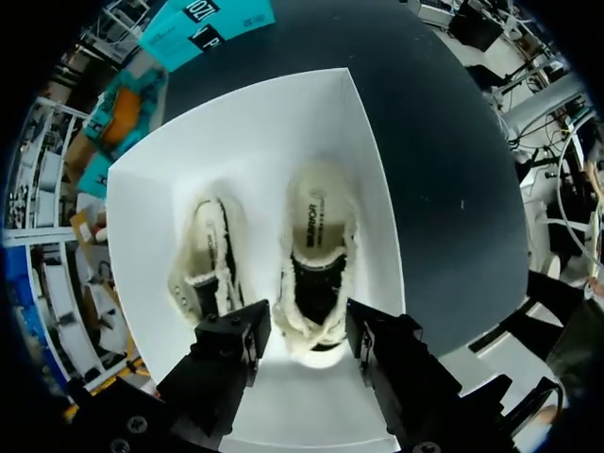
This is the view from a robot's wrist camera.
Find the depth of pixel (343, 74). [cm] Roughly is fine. 12 cm
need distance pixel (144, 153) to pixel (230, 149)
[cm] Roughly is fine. 12 cm
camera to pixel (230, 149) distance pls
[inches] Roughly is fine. 9 in
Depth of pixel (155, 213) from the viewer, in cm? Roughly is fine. 24 cm
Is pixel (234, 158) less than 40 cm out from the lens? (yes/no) yes
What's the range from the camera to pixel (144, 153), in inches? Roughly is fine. 6 in
